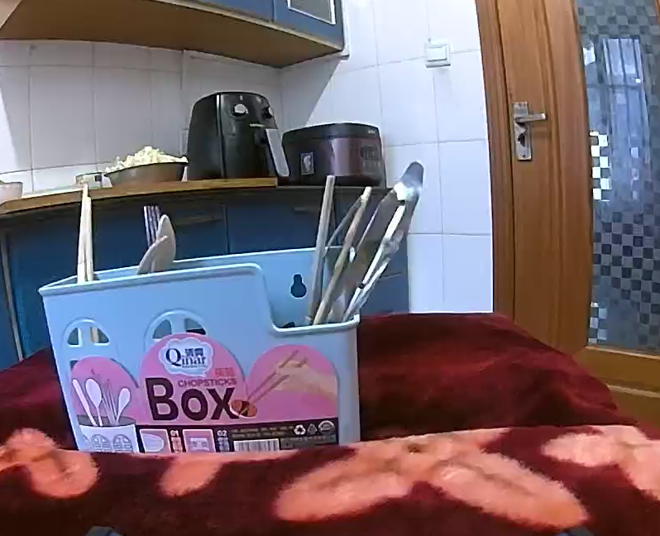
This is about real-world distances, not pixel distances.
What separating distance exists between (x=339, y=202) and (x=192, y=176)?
40.6 cm

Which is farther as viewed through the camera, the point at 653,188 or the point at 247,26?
the point at 247,26

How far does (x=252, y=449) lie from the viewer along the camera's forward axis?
274 millimetres

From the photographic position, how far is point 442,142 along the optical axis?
5.118ft

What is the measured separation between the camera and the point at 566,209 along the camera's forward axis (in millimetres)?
1357

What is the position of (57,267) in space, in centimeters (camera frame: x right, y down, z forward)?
(-43.4, -2.1, 73.5)

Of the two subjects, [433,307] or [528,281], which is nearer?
[528,281]

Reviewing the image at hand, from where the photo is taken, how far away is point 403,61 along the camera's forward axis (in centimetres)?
159.5

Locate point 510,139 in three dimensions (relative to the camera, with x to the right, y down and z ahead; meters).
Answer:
(0.528, -0.405, 1.426)

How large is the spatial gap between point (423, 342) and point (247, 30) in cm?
130.0

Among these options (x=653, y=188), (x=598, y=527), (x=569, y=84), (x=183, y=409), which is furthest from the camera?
(x=569, y=84)

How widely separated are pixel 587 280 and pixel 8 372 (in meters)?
1.402

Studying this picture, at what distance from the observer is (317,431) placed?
0.901ft

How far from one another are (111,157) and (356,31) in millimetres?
934

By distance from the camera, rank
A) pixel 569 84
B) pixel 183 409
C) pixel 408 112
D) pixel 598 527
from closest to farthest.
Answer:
pixel 598 527 → pixel 183 409 → pixel 569 84 → pixel 408 112

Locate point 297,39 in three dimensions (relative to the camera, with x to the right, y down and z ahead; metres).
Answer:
(-0.106, -0.765, 1.558)

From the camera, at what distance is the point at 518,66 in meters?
1.378

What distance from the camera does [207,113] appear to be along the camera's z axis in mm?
1313

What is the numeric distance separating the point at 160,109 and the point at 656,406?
5.658ft

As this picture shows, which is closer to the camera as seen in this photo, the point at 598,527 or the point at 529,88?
the point at 598,527

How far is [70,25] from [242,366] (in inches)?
49.86

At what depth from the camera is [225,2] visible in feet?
4.104

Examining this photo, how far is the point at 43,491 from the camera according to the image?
0.720ft
